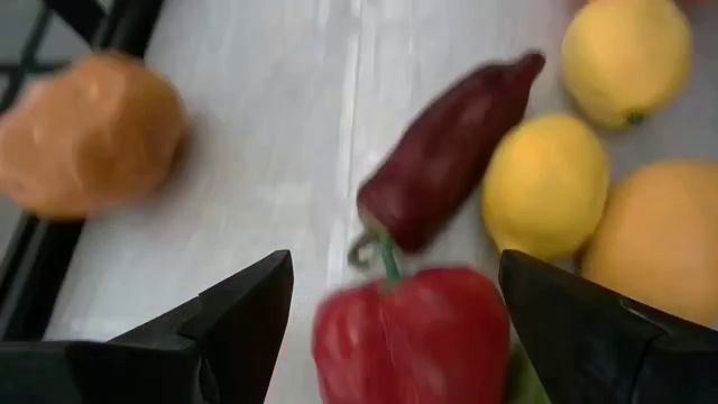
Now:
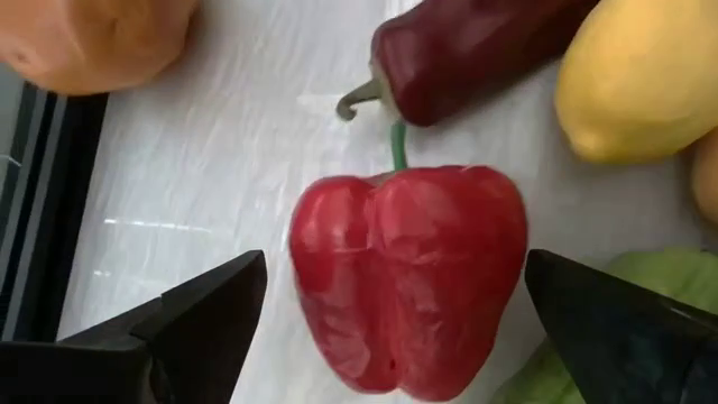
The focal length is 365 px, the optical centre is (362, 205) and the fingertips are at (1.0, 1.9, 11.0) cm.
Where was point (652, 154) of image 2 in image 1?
[556, 252]
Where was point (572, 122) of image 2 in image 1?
[498, 233]
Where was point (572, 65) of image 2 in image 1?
[491, 192]
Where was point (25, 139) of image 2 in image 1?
out of view
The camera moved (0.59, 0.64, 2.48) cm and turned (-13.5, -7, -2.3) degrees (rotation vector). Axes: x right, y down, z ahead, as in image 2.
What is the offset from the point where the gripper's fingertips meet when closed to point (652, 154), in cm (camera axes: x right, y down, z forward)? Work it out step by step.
Same point in image 1: (556, 252)
Lens distortion: small
Corrected for the turn = (556, 252) rotated by (13.5, 7, 2.3) degrees = (616, 175)
Parallax in x = 616 - 652 = -36 px
Pixels from centre = 616 - 362 = 254 px
Depth = (focal length * move right - pixels from centre * move ahead) / parallax = (365 * 0.59 - 254 * 2.48) / (-36) = (215.35 - 629.92) / (-36) = -414.57 / (-36) = 11.5 cm
Right of the camera ~ 9.3 cm
Down from the camera ~ -1.6 cm
Offset = (right, down, depth) - fingertips = (9.3, -1.6, 11.5) - (1.0, 1.9, 11.0) = (8.3, -3.5, 0.5) cm
Between the fingers? no
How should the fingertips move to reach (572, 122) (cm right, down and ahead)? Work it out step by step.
Same point in image 1: (498, 233)
Lens distortion: small
Corrected for the turn = (498, 233) rotated by (13.5, 7, 2.3) degrees = (553, 152)
Parallax in y = 152 - 122 = 30 px
Pixels from centre = 152 - 205 = -53 px
Depth = (focal length * move down - pixels from centre * move ahead) / parallax = (365 * 0.64 - (-53) * 2.48) / 30 = (233.6 - (-131.44)) / 30 = 365.04 / 30 = 12.2 cm
Right of the camera = (x - centre x) * depth / focal length = (572 - 362) * 12.2 / 365 = 7.0 cm
Down from the camera = (y - centre y) * depth / focal length = (122 - 205) * 12.2 / 365 = -2.8 cm
Offset = (right, down, depth) - fingertips = (7.0, -2.8, 12.2) - (1.0, 1.9, 11.0) = (6.0, -4.7, 1.2) cm
Between the fingers? no
